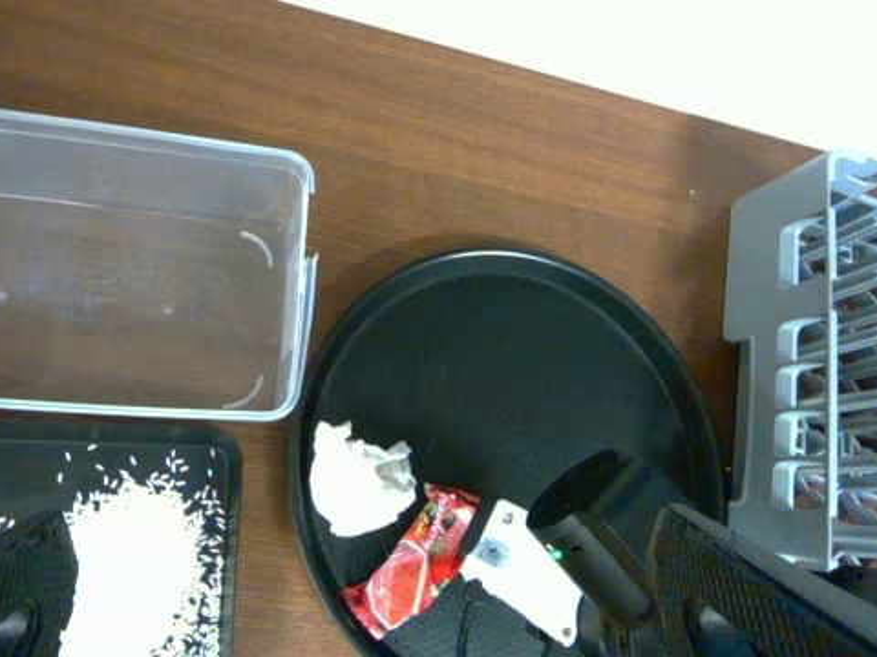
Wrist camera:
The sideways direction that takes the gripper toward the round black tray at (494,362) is right.
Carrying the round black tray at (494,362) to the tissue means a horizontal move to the left in the frame.
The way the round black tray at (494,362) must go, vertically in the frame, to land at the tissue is down.
